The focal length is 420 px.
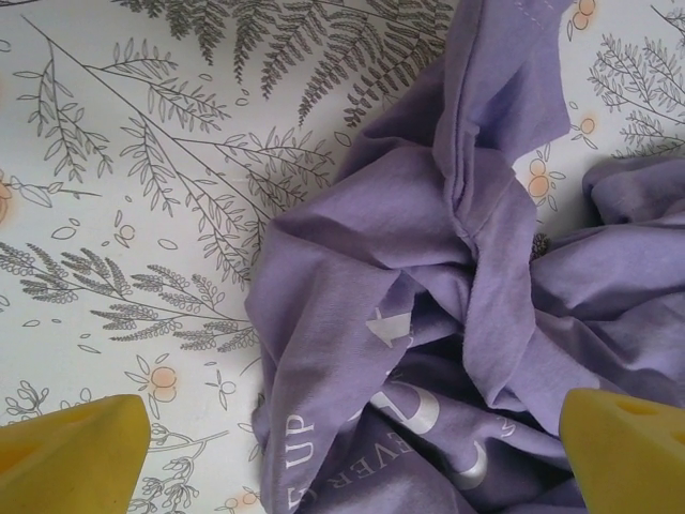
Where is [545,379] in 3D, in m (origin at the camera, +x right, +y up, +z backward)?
(0.082, -0.050, -0.170)

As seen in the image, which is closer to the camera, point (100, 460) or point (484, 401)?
point (100, 460)

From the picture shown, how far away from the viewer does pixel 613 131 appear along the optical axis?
226 millimetres

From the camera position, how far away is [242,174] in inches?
7.14

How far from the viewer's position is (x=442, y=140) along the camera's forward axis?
0.486 ft

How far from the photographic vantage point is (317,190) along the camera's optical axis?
191 mm

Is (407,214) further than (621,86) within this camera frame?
No

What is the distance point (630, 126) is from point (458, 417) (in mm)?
187

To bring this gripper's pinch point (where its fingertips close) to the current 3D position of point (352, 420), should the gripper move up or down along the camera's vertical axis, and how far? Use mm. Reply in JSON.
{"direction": "down", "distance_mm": 32}

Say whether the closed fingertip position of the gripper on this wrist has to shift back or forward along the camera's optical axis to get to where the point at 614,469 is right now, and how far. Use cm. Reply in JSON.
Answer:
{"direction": "back", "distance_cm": 1.8}

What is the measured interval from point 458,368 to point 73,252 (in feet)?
0.58

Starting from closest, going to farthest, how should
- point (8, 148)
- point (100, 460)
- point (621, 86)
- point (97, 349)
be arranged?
point (100, 460) < point (8, 148) < point (97, 349) < point (621, 86)

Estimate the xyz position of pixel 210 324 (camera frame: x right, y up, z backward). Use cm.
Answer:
(-6.2, -3.1, -19.0)

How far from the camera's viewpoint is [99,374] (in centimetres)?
18.2

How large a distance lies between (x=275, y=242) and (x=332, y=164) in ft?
0.17

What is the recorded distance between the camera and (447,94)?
144 millimetres

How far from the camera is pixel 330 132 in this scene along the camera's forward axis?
188 mm

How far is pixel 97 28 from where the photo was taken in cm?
15.8

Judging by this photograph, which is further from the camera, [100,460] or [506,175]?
[506,175]

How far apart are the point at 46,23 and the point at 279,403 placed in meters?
0.17

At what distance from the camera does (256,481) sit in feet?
0.69

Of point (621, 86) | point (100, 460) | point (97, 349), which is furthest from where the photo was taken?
point (621, 86)

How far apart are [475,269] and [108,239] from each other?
15.0cm

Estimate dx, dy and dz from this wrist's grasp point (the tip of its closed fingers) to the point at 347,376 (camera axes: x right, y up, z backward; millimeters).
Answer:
(-1, -8, -54)

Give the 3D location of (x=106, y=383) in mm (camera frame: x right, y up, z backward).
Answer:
(-106, -56, -183)

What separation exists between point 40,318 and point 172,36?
5.02 inches

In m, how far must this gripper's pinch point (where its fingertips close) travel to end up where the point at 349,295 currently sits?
0.06
